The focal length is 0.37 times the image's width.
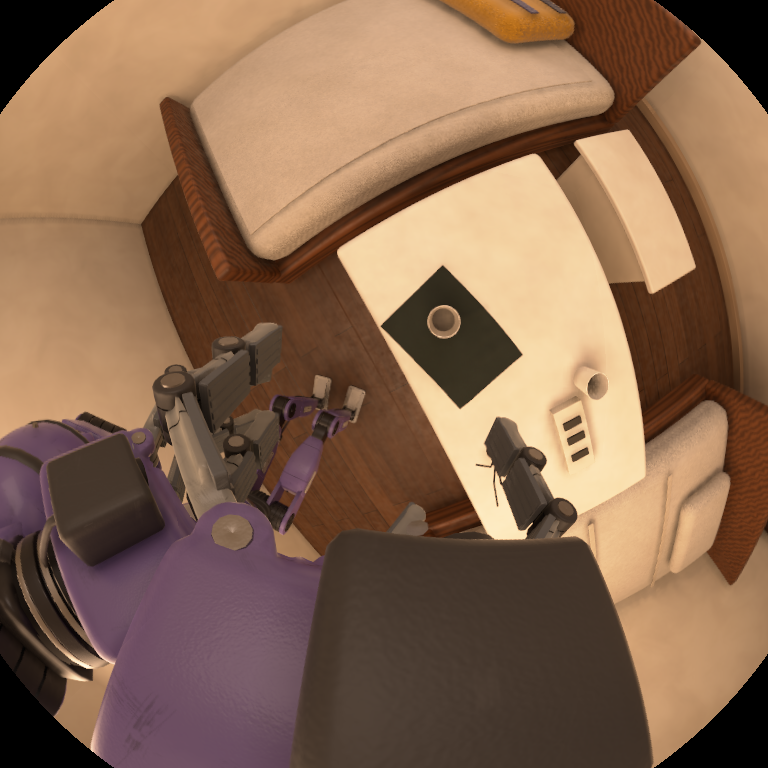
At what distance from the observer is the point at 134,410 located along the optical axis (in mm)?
1209

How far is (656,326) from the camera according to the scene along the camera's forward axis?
1104 mm

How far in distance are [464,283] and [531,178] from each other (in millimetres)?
354

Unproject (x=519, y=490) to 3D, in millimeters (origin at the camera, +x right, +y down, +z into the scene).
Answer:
(62, 49, 114)

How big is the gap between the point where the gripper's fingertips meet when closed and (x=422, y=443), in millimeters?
1479

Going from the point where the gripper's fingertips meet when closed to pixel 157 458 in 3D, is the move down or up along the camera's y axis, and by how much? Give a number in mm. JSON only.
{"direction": "down", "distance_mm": 19}

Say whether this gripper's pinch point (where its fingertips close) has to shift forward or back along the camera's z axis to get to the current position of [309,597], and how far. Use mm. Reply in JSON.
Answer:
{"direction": "back", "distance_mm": 122}

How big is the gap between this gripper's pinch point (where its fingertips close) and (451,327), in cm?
55.3

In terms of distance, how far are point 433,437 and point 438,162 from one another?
4.514 feet

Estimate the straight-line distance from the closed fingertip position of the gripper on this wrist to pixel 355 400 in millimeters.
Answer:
1400

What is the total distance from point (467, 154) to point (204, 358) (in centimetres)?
201.2

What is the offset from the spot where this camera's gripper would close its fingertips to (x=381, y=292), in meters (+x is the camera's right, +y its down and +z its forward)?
(-0.008, -0.243, 0.524)

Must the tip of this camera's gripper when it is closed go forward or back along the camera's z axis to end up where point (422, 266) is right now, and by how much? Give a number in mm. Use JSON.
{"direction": "forward", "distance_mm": 488}

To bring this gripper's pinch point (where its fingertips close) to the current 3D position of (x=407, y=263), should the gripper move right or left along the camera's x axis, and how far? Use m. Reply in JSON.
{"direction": "right", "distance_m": 0.055}

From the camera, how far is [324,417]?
42.85 inches

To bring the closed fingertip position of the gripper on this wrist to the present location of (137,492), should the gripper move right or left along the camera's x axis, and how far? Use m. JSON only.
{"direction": "left", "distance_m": 0.072}

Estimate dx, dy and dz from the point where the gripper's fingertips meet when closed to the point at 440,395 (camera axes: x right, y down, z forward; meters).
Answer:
(0.144, 0.014, 0.568)

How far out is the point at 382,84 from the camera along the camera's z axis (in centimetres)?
66.7

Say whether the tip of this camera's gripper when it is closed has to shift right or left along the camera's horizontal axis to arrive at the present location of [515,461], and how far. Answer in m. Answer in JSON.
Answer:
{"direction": "right", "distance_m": 0.067}

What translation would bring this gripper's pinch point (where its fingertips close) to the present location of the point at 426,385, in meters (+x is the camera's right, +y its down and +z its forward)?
(0.107, -0.012, 0.568)
